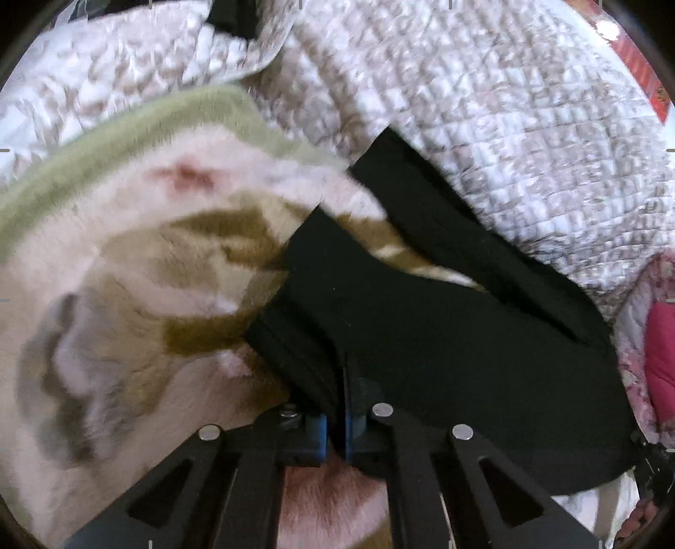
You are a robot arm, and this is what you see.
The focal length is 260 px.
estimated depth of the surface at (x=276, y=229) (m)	0.151
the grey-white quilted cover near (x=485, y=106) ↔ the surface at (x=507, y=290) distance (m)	0.246
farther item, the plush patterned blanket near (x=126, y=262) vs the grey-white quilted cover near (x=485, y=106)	grey-white quilted cover
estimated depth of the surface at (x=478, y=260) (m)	0.229
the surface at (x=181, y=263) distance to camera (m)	0.110
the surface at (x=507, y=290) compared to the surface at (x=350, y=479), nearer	surface at (x=350, y=479)
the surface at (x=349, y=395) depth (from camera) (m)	0.087
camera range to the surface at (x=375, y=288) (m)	0.168
